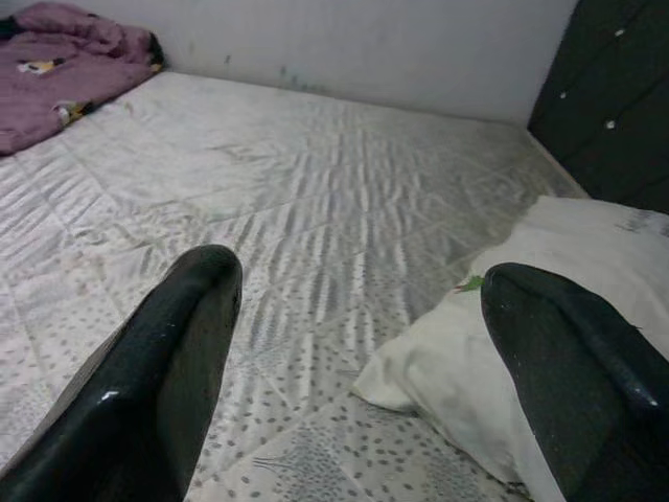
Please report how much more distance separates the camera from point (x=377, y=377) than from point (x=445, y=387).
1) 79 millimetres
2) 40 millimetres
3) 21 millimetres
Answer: 1
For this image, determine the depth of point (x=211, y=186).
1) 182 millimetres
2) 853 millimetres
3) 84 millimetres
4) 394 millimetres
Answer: 2
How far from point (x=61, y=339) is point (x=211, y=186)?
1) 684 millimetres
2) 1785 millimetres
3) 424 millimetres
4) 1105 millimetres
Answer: 3
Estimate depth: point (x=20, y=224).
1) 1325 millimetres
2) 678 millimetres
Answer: 2
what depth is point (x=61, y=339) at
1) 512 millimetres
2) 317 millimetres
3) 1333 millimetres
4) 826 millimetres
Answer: 1
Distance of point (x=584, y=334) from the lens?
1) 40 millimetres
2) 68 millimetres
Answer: 2
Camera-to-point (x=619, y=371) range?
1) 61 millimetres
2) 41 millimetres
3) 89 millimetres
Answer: 1
